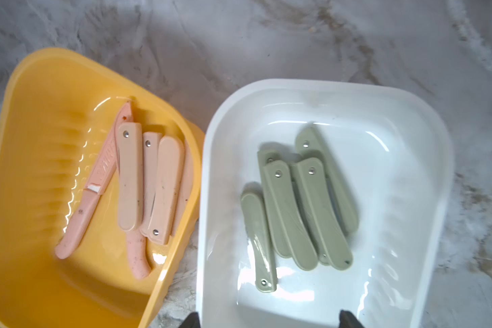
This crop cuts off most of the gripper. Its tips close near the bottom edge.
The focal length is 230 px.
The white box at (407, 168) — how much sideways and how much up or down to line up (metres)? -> right: 0.116; up: 0.019
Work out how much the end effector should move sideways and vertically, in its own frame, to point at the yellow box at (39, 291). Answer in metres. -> left: 0.248; down: 0.106
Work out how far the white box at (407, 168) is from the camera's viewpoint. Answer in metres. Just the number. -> 0.196
